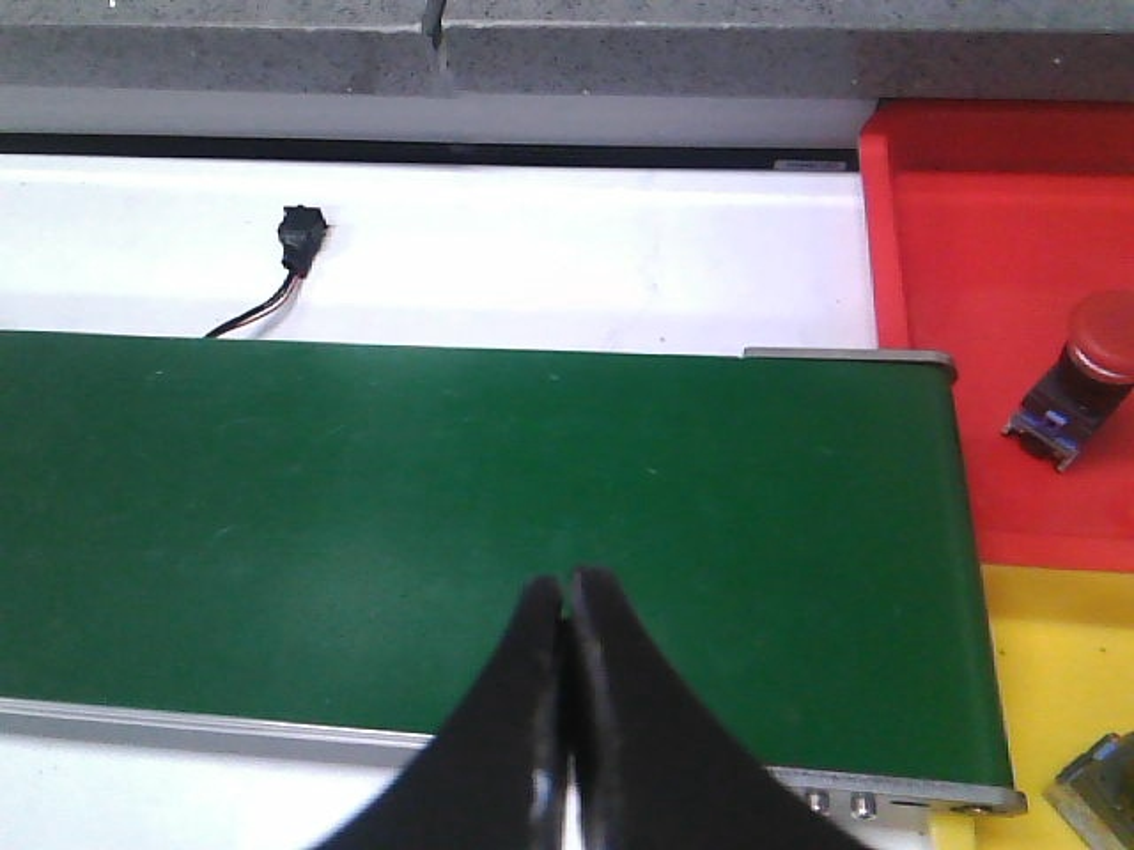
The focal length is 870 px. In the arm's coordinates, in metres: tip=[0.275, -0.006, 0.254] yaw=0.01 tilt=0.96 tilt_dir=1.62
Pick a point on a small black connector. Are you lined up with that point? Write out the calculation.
Small black connector: at (302, 231)
Going straight down, the gripper lands at: (622, 842)
Error right in the image ≈ -0.156 m
Error up in the image ≈ 0.304 m
Image right, in the arm's axes = (cos(yaw), sin(yaw)) = (cos(0.01), sin(0.01)) = (1.000, 0.010)
Image up, in the arm's axes = (-sin(yaw), cos(yaw)) = (-0.010, 1.000)
Move = error right × image right + error up × image up = -0.156 × (1.000, 0.010) + 0.304 × (-0.010, 1.000) = (-0.159, 0.302) m
Target = tip + move = (0.275, -0.006) + (-0.159, 0.302) = (0.116, 0.296) m
Length of the move = √((-0.159)² + 0.302²) = 0.341 m
Lined up (within 0.02 m)? 0.341 ≥ 0.02, so no
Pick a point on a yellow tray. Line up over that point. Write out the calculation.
Yellow tray: at (1060, 624)
Going straight down, the gripper lands at: (622, 842)
Error right in the image ≈ 0.169 m
Error up in the image ≈ 0.079 m
Image right, in the arm's axes = (cos(yaw), sin(yaw)) = (cos(0.01), sin(0.01)) = (1.000, 0.010)
Image up, in the arm's axes = (-sin(yaw), cos(yaw)) = (-0.010, 1.000)
Move = error right × image right + error up × image up = 0.169 × (1.000, 0.010) + 0.079 × (-0.010, 1.000) = (0.168, 0.081) m
Target = tip + move = (0.275, -0.006) + (0.168, 0.081) = (0.443, 0.075) m
Length of the move = √(0.168² + 0.081²) = 0.187 m
Lined up to begin with (within 0.02 m)? 0.187 ≥ 0.02, so no
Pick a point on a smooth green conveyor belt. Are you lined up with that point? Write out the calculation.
Smooth green conveyor belt: at (254, 530)
Going straight down, the gripper lands at: (622, 842)
Error right in the image ≈ -0.126 m
Error up in the image ≈ 0.103 m
Image right, in the arm's axes = (cos(yaw), sin(yaw)) = (cos(0.01), sin(0.01)) = (1.000, 0.010)
Image up, in the arm's axes = (-sin(yaw), cos(yaw)) = (-0.010, 1.000)
Move = error right × image right + error up × image up = -0.126 × (1.000, 0.010) + 0.103 × (-0.010, 1.000) = (-0.127, 0.102) m
Target = tip + move = (0.275, -0.006) + (-0.127, 0.102) = (0.148, 0.096) m
Length of the move = √((-0.127)² + 0.102²) = 0.163 m
Lined up (within 0.02 m)? 0.163 ≥ 0.02, so no
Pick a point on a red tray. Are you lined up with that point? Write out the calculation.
Red tray: at (998, 202)
Going straight down, the gripper lands at: (622, 842)
Error right in the image ≈ 0.205 m
Error up in the image ≈ 0.297 m
Image right, in the arm's axes = (cos(yaw), sin(yaw)) = (cos(0.01), sin(0.01)) = (1.000, 0.010)
Image up, in the arm's axes = (-sin(yaw), cos(yaw)) = (-0.010, 1.000)
Move = error right × image right + error up × image up = 0.205 × (1.000, 0.010) + 0.297 × (-0.010, 1.000) = (0.202, 0.299) m
Target = tip + move = (0.275, -0.006) + (0.202, 0.299) = (0.477, 0.293) m
Length of the move = √(0.202² + 0.299²) = 0.361 m
Lined up (within 0.02 m)? 0.361 ≥ 0.02, so no
